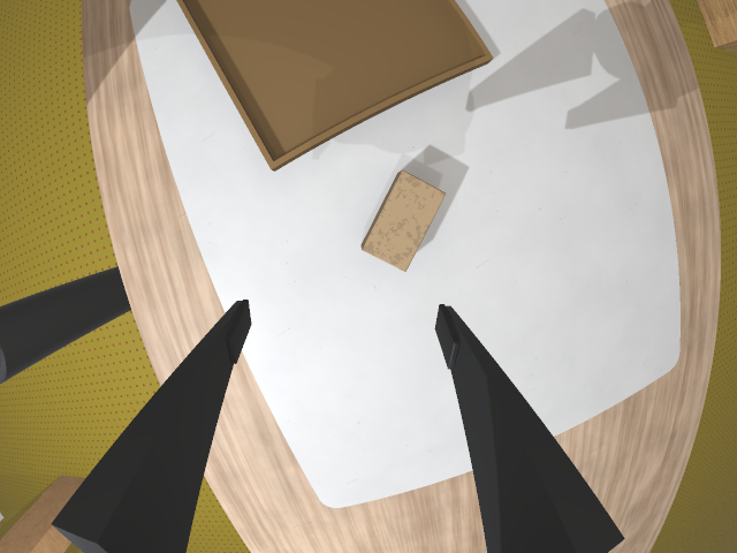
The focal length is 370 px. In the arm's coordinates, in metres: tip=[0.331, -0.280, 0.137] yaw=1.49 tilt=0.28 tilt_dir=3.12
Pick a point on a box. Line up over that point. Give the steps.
Box: pixel (402, 220)
Where the gripper would land: (347, 257)
Offset right in the image ≈ 0.036 m
Offset up in the image ≈ 0.030 m
Image right, in the arm's axes = (cos(yaw), sin(yaw)) = (cos(1.49), sin(1.49)) = (0.081, 0.997)
Image up, in the arm's axes = (-sin(yaw), cos(yaw)) = (-0.997, 0.081)
Move = offset right * image right + offset up * image up = 0.036 * (0.081, 0.997) + 0.030 * (-0.997, 0.081) = (-0.027, 0.038) m
New position = tip + move = (0.331, -0.280) + (-0.027, 0.038) = (0.304, -0.242) m
Distance to move = sqrt((-0.027)^2 + 0.038^2) = 0.047 m
Lined up to begin with (within 0.02 m)? 0.047 >= 0.02, so no
